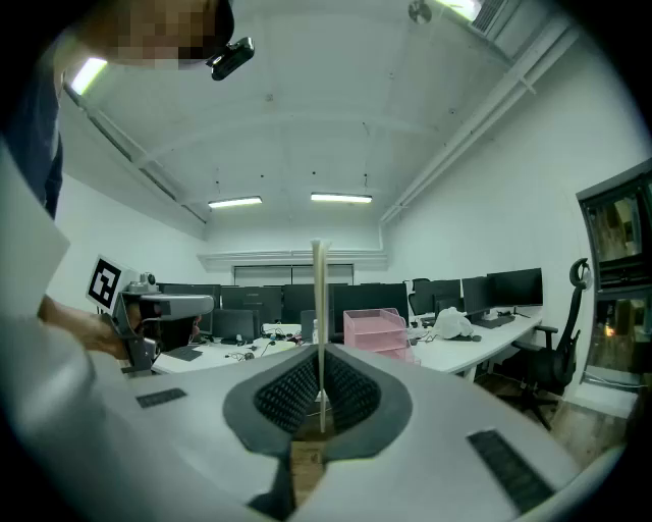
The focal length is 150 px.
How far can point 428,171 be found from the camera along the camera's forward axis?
200.6 cm

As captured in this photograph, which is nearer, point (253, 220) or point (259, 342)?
point (259, 342)

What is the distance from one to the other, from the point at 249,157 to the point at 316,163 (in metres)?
1.235

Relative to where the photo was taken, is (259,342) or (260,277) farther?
(260,277)

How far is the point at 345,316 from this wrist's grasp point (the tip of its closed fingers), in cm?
77.4

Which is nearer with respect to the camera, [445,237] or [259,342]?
[259,342]

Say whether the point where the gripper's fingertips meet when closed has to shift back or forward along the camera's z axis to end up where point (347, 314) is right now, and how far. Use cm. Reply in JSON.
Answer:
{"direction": "forward", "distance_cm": 77.4}

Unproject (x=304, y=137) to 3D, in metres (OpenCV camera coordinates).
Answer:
(-0.355, -2.007, 1.997)

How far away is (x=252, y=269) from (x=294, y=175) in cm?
273.0

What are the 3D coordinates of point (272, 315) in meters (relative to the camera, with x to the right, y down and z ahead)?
(-0.516, 0.487, 1.377)

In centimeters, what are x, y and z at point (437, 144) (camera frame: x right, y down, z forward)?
(191.2, -207.5, 189.3)

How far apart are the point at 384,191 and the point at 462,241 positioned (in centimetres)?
209.8

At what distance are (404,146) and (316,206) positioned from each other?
2.525 metres

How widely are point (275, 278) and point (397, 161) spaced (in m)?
4.007

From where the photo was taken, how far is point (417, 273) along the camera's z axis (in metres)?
3.057

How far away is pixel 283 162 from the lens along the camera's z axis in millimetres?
2479

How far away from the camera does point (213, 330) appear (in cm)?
100.7

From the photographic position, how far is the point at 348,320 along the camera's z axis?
0.747 metres

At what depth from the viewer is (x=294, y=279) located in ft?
13.679

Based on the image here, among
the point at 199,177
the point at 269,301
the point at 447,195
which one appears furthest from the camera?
the point at 199,177

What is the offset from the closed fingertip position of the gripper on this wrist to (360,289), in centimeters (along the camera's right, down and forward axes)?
(22.9, 11.0, 89.0)

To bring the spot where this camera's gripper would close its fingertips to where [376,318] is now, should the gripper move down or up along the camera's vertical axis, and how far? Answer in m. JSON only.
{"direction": "down", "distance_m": 0.272}

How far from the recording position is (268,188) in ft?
10.183

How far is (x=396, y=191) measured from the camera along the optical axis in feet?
10.943

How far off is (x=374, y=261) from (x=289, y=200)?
2852 mm

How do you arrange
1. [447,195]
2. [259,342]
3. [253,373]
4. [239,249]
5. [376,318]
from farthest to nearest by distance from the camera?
1. [239,249]
2. [447,195]
3. [259,342]
4. [376,318]
5. [253,373]

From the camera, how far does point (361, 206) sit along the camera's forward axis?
4036mm
